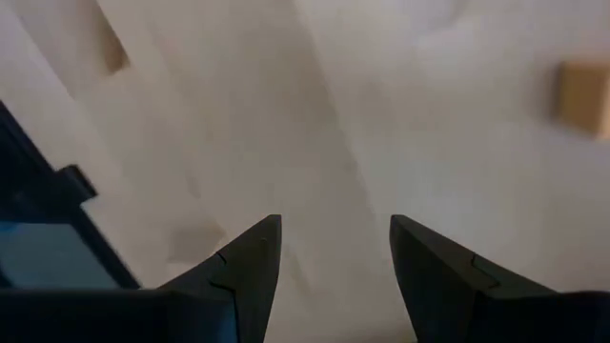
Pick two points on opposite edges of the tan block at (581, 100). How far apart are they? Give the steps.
Real span: about 3.1 cm
Edge pixels: (581, 61), (581, 131)
Apparent span = 131 - 61 = 70 px
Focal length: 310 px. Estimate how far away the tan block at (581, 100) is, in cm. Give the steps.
Distance from the camera = focal length * real span / apparent span = 310 * 3.1 / 70 = 13.7 cm
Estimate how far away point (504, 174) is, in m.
0.167
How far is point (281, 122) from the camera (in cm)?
17.0
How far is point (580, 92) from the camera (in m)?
0.138
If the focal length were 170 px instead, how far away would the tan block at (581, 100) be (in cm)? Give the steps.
Distance from the camera = focal length * real span / apparent span = 170 * 3.1 / 70 = 7.5 cm
